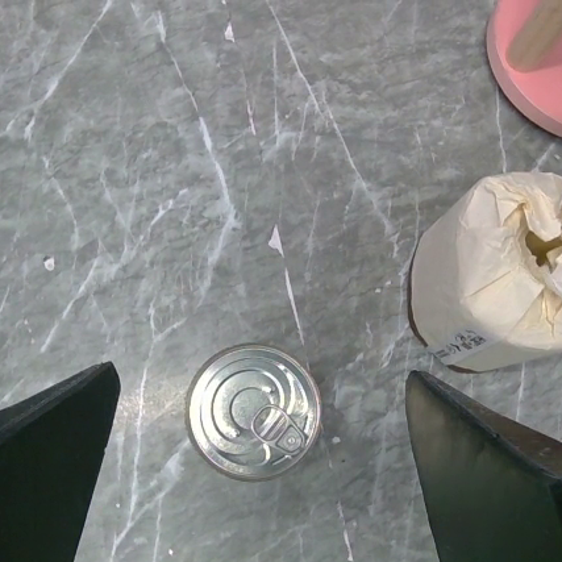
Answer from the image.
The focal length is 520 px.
I need to line up with the metal can. How far sideways? -> left by 1 cm
How far does the hand have to reach forward to get level with the metal can? -> roughly 6 cm
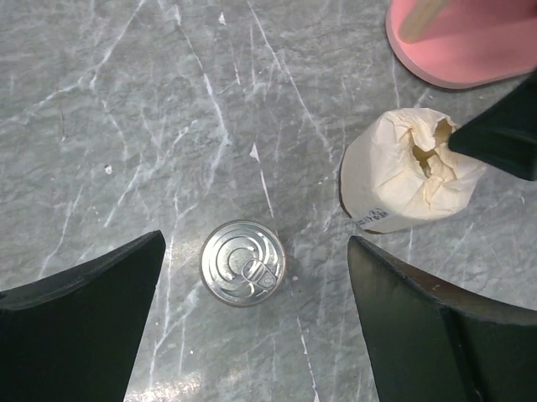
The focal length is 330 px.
How far does the hand have to reach forward to get level with the metal can? -> roughly 6 cm
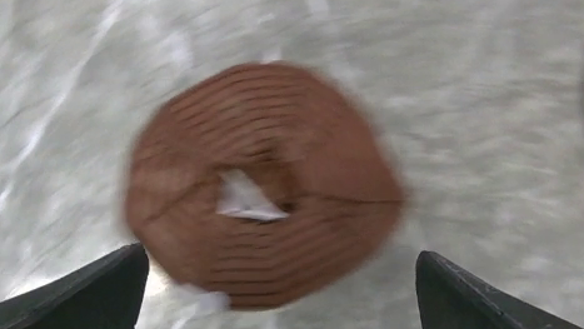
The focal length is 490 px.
How far does the hand have to reach forward to get level with the brown lid at [270, 123]? -> roughly 8 cm
